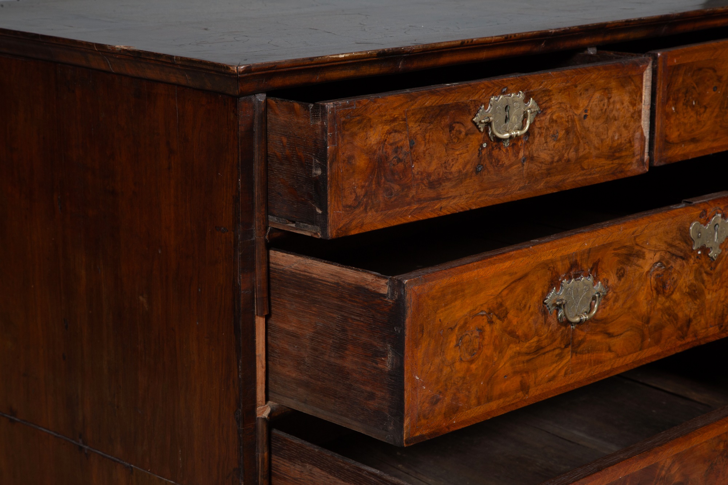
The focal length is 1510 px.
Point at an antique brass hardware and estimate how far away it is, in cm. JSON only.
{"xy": [506, 116], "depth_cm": 195.4}
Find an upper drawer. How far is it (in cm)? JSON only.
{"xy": [451, 144], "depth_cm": 190.1}
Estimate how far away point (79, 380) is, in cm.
208.5
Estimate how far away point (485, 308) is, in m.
1.887
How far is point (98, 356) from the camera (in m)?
2.050
